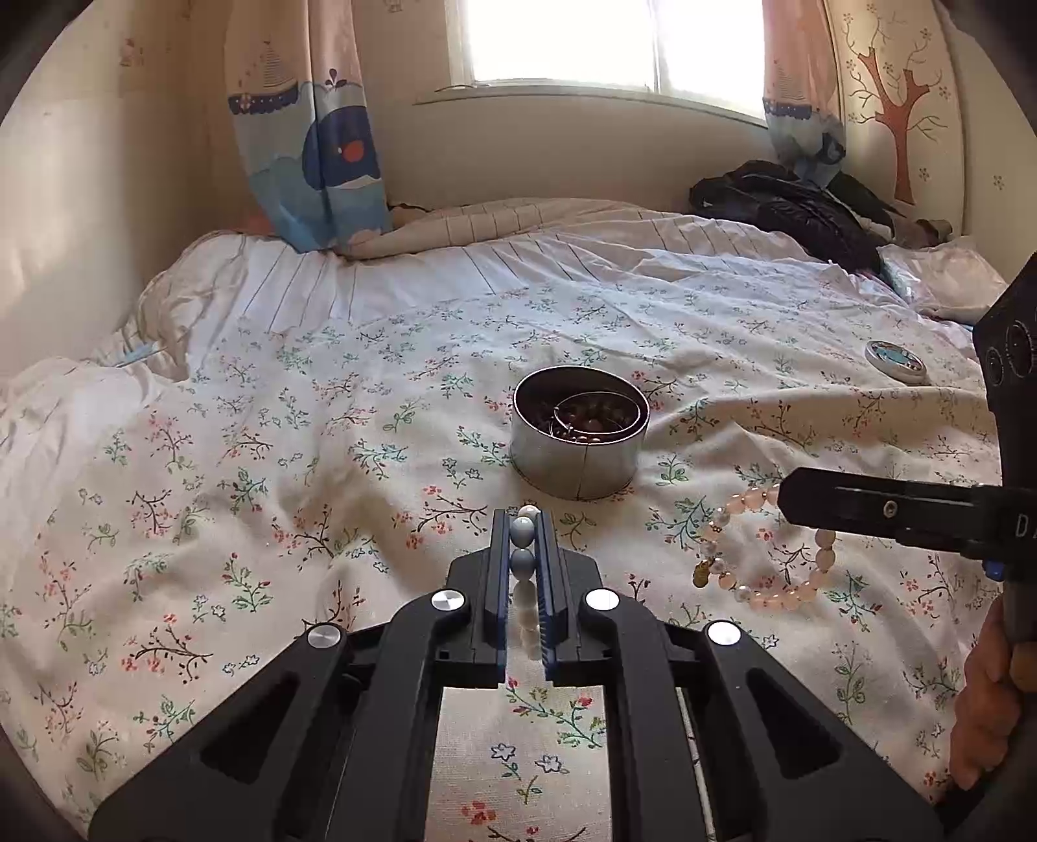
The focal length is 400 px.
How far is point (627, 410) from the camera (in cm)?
30.1
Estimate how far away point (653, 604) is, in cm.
18.8
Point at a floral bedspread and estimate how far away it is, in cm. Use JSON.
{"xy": [315, 478], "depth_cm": 28.2}
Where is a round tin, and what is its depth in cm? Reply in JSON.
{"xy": [563, 469], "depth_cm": 25.7}
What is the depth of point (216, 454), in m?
0.307
